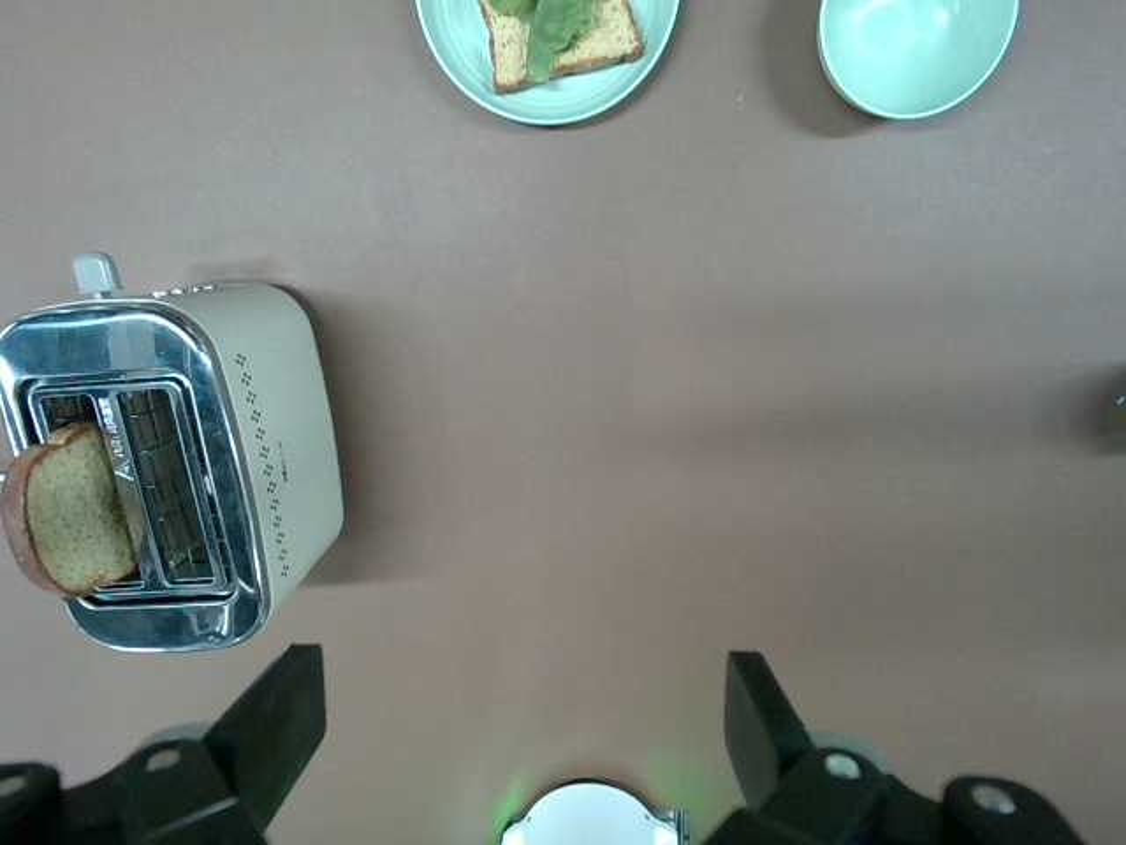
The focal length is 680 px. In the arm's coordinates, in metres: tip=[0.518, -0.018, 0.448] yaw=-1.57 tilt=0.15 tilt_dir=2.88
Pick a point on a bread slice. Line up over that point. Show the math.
Bread slice: at (60, 502)
Spot straight below the gripper: (575, 382)
Gap right in the picture: about -0.317 m
Gap up in the picture: about -0.036 m
Picture right, in the arm's axes = (cos(yaw), sin(yaw)) = (cos(-1.57), sin(-1.57)) = (0.001, -1.000)
Picture up, in the arm's axes = (-sin(yaw), cos(yaw)) = (1.000, 0.001)
Move = gap right * picture right + gap up * picture up = -0.317 * (0.001, -1.000) + (-0.036) * (1.000, 0.001) = (-0.036, 0.317) m
Target = tip + move = (0.518, -0.018) + (-0.036, 0.317) = (0.482, 0.299) m
Length of the move = sqrt((-0.036)^2 + 0.317^2) = 0.319 m
Lined up before moving (within 0.02 m)? 0.319 >= 0.02, so no
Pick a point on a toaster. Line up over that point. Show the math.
Toaster: at (197, 379)
Spot straight below the gripper: (575, 382)
Gap right in the picture: about -0.236 m
Gap up in the picture: about 0.035 m
Picture right, in the arm's axes = (cos(yaw), sin(yaw)) = (cos(-1.57), sin(-1.57)) = (0.001, -1.000)
Picture up, in the arm's axes = (-sin(yaw), cos(yaw)) = (1.000, 0.001)
Move = gap right * picture right + gap up * picture up = -0.236 * (0.001, -1.000) + 0.035 * (1.000, 0.001) = (0.035, 0.236) m
Target = tip + move = (0.518, -0.018) + (0.035, 0.236) = (0.553, 0.218) m
Length of the move = sqrt(0.035^2 + 0.236^2) = 0.239 m
Lined up before moving (within 0.02 m)? 0.239 >= 0.02, so no
